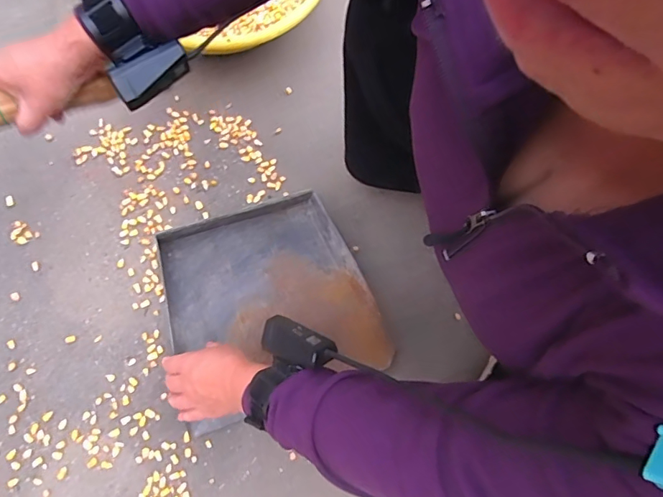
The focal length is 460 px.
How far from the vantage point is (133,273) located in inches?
23.95

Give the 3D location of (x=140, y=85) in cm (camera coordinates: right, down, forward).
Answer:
(-16.6, -14.2, 38.3)

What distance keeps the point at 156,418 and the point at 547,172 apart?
528 millimetres

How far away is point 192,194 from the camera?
0.653 metres

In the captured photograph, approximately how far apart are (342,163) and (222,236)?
218 mm

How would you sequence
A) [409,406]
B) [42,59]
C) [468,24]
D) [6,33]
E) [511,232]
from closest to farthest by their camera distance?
[468,24]
[511,232]
[409,406]
[42,59]
[6,33]

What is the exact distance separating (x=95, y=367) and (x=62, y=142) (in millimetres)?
318

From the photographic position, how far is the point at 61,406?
1.797 ft

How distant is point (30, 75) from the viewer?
1.227 feet

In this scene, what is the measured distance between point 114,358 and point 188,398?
15.1cm

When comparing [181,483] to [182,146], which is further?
[182,146]

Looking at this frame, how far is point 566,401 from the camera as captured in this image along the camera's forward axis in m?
0.226

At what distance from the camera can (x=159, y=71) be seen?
38.7 cm

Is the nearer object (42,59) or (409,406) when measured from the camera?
(409,406)

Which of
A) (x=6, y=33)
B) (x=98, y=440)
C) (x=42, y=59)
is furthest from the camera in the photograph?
(x=6, y=33)

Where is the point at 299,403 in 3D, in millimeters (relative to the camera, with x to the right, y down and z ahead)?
(-25, 122, 358)

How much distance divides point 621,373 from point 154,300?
54.7cm

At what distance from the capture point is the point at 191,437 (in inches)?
22.68

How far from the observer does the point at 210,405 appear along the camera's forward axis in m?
0.479

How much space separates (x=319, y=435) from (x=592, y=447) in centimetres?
19.4

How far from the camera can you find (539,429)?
0.716 feet

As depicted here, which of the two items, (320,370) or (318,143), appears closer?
(320,370)

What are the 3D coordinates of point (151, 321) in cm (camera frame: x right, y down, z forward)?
(-24.4, 9.9, 59.9)
